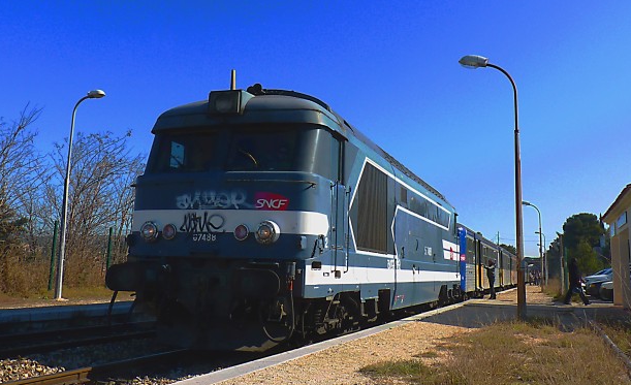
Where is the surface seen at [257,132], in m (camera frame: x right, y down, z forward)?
(-0.84, -0.87, 8.38)

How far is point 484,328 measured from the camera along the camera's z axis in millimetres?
11734

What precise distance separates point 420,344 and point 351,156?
10.9ft

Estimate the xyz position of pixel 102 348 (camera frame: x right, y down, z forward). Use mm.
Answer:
(-3598, 2638, 9809)

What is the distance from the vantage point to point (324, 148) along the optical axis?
841 cm

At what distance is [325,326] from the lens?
937cm

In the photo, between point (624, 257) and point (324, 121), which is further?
point (624, 257)

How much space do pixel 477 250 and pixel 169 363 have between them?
796 inches

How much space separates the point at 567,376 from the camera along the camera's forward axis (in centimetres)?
610

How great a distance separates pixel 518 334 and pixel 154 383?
266 inches

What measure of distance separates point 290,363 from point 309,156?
2795mm

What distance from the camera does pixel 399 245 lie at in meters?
12.0

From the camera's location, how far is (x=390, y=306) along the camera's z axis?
1138cm

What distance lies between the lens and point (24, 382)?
655 cm

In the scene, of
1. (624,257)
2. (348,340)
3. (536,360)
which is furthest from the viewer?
(624,257)

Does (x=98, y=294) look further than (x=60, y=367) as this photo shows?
Yes

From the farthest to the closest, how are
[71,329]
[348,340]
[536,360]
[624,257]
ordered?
1. [624,257]
2. [71,329]
3. [348,340]
4. [536,360]

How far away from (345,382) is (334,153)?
141 inches

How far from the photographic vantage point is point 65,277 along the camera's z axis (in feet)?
75.8

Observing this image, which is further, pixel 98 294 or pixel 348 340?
pixel 98 294

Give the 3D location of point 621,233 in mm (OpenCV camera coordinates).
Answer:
(11041, 1491, 20624)

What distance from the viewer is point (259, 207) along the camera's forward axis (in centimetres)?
773

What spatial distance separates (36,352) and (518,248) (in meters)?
11.2
